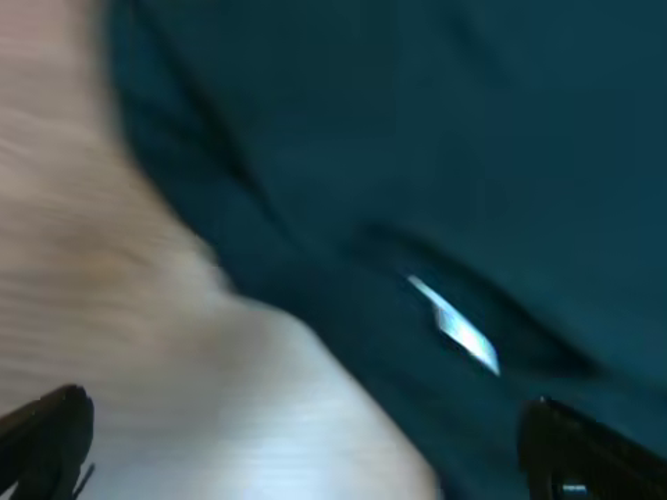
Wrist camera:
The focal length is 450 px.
Distance of the surface at (348,311) relative to the label located at (453,327), in mm? -> 61 millimeters or so.
Distance of the surface at (189,200) relative to the surface at (21,453), in mm? -> 162 millimeters or so.
Distance of the surface at (598,68) relative to the surface at (594,25), in mm? -> 25 millimeters or so.
Distance of the surface at (588,231) relative to the surface at (427,303), in mm? -> 109 millimeters or so.
